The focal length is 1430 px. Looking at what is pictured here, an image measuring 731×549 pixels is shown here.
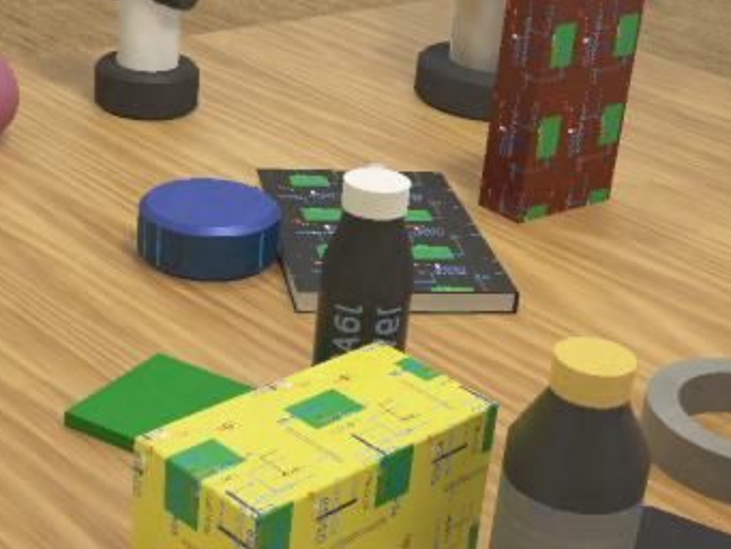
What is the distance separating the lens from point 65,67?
1180 millimetres

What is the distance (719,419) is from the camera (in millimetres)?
746

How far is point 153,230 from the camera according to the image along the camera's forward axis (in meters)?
0.83

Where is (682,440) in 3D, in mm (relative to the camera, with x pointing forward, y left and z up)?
(678, -149, -78)

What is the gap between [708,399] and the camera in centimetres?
74.7

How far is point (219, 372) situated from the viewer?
739 millimetres

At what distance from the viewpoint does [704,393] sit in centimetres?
74.4

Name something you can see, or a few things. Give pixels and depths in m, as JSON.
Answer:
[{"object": "bottle", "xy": [567, 515], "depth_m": 0.519}, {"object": "can", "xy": [209, 230], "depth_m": 0.819}, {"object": "box", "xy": [305, 509], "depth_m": 0.509}]

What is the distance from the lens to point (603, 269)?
0.91 m

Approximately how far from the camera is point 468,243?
2.915 ft

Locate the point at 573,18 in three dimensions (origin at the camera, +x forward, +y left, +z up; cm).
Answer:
(91.9, -13.3, 16.4)
